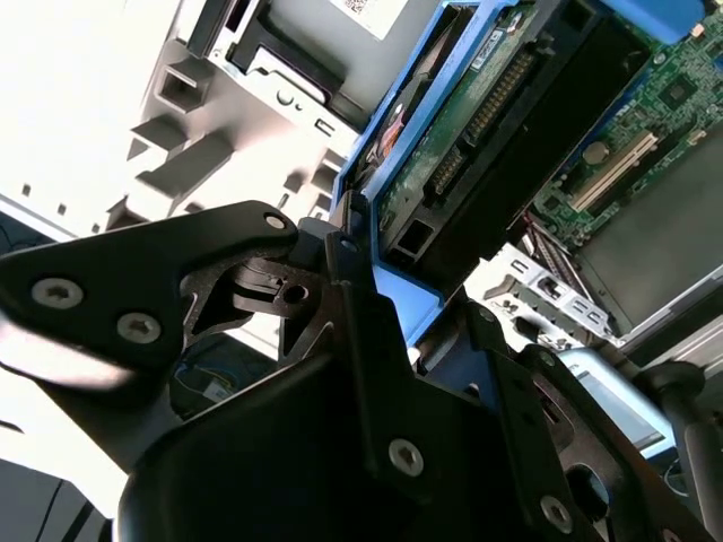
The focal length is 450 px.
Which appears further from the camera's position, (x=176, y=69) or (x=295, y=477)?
(x=176, y=69)

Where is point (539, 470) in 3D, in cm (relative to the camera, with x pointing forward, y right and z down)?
(7.8, 3.2, 3.6)

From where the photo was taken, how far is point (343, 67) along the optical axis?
24.5cm

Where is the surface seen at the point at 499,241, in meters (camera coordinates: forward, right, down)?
(0.128, 0.040, -0.008)

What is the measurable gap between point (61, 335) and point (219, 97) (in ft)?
1.28

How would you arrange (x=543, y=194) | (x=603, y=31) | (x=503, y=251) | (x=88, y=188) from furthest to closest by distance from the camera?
1. (x=88, y=188)
2. (x=543, y=194)
3. (x=503, y=251)
4. (x=603, y=31)

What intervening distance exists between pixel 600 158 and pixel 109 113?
45.8 centimetres

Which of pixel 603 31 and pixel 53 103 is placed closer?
pixel 603 31

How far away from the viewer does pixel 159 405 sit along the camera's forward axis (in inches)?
2.74

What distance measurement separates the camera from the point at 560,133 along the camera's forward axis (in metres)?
0.11

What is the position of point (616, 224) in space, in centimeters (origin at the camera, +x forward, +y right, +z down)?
(41.5, 23.9, -4.2)

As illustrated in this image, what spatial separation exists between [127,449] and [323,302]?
4.9cm

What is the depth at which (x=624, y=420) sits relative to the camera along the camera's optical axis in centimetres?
54.0

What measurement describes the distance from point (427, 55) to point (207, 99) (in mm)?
284

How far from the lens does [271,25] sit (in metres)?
0.24

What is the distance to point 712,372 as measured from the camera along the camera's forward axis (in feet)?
1.73

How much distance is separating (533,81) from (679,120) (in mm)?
358

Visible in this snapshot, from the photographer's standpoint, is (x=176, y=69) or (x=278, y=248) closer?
(x=278, y=248)

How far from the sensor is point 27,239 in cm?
146.9

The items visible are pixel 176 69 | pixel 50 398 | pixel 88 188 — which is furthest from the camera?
pixel 88 188

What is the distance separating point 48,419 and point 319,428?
0.04m

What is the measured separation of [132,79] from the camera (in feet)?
1.34

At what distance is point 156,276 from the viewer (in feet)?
0.26
